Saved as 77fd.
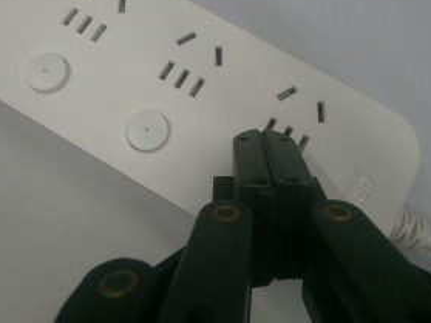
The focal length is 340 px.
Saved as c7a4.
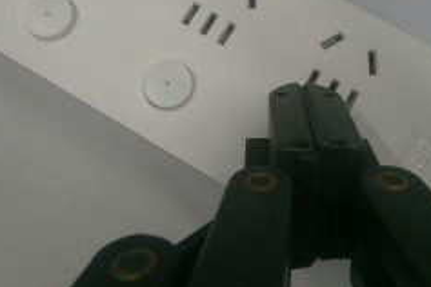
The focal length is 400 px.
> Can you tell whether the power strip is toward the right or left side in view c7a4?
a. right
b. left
b
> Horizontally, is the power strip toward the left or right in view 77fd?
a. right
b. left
b
